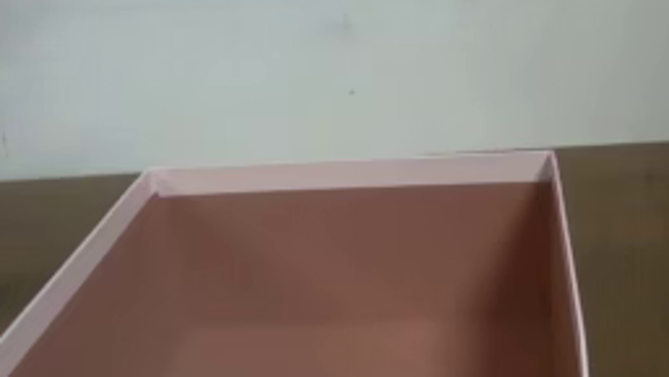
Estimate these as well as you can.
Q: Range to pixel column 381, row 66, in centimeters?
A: about 60.9 centimeters
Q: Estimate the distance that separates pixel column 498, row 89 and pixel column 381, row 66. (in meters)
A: about 0.085 meters
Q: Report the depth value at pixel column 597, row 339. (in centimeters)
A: about 39.8 centimeters
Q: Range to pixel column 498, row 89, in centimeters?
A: about 60.4 centimeters
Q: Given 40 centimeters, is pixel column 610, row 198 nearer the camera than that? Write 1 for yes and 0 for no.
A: 0
